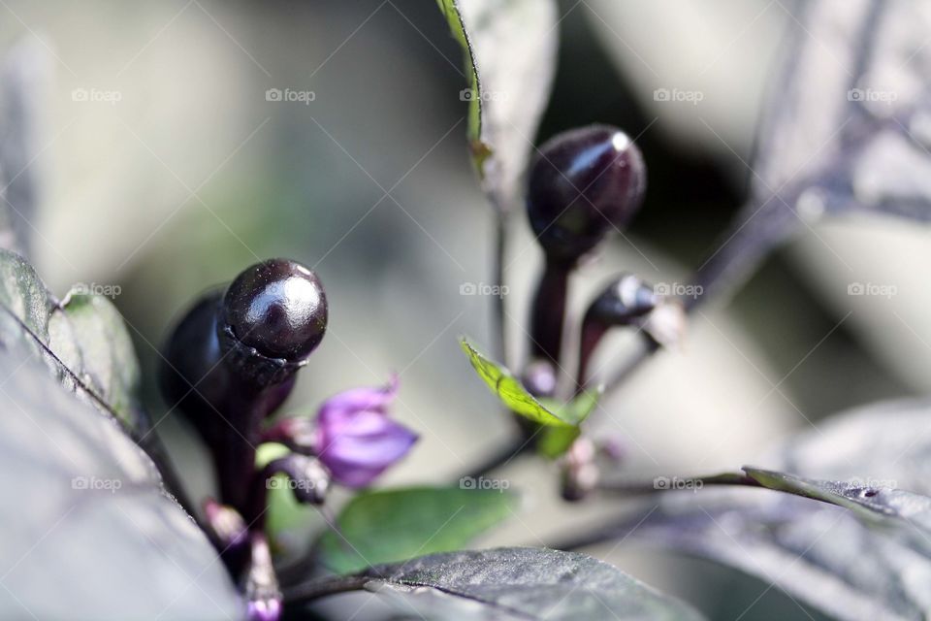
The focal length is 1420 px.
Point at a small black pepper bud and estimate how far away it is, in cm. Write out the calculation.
Pixel: (584, 189)
Opposite edges: (544, 250), (622, 131)
Size in pixels = √((622 - 544)² + (250 - 131)²) = 142 px
Physical size ≈ 1.5 cm
Depth = focal length × physical size / size in pixels = 1420 × 1.5 / 142 = 15.0 cm
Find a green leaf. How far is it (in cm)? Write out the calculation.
Pixel: (411, 524)
Opposite edges: (318, 545), (516, 499)
Size in pixels = √((516 - 318)² + (545 - 499)²) = 203 px
Physical size ≈ 2.3 cm
Depth = focal length × physical size / size in pixels = 1420 × 2.3 / 203 = 16.1 cm
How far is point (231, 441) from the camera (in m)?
0.150
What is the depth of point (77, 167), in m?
0.231
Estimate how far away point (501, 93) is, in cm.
16.9
